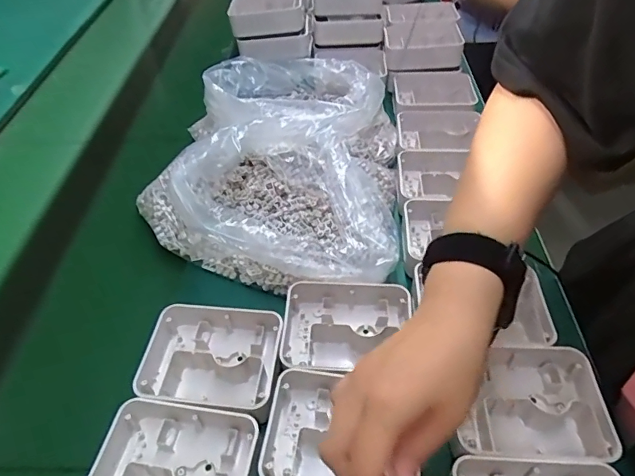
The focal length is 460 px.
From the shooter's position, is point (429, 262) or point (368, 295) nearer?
point (429, 262)

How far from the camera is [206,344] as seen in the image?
0.477 metres

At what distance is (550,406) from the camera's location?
436 millimetres

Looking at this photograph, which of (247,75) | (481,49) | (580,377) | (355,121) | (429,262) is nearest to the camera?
(429,262)

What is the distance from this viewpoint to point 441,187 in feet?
2.003

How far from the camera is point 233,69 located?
0.704 meters

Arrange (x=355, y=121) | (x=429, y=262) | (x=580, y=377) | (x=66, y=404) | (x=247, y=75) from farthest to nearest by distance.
(x=247, y=75), (x=355, y=121), (x=66, y=404), (x=580, y=377), (x=429, y=262)

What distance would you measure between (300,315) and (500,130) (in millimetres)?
281

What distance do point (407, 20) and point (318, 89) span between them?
0.201 meters

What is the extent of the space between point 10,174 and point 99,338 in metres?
0.378

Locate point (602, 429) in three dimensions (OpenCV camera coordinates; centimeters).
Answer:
(23.5, 15.7, 39.0)

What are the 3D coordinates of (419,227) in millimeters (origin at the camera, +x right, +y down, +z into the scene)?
(129, -14, 582)

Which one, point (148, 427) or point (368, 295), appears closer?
point (148, 427)

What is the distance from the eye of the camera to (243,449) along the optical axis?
409 mm

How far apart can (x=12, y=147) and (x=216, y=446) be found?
0.621 meters

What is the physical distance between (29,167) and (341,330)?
0.618 meters

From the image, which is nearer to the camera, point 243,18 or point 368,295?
point 368,295

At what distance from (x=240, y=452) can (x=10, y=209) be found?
1.849 ft

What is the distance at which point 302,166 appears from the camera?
61.2 centimetres

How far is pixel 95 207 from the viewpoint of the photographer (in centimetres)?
65.4

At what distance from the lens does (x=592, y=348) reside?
0.468 meters

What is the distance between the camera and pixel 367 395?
10.23 inches

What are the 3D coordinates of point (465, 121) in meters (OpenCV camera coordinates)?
(0.218, -0.174, 0.674)
